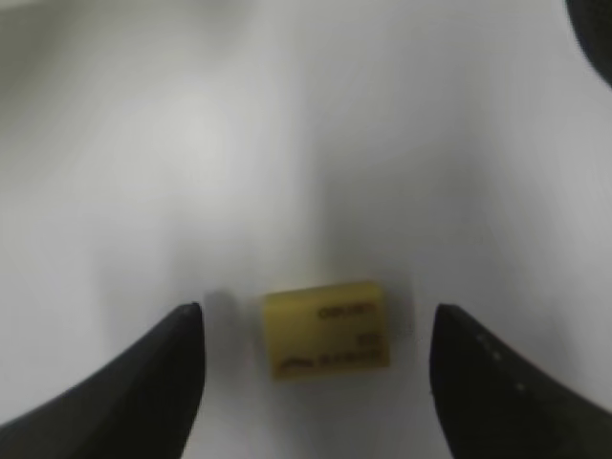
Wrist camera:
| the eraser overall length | 3.2 cm |
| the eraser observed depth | 12.3 cm |
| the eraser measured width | 2.2 cm |
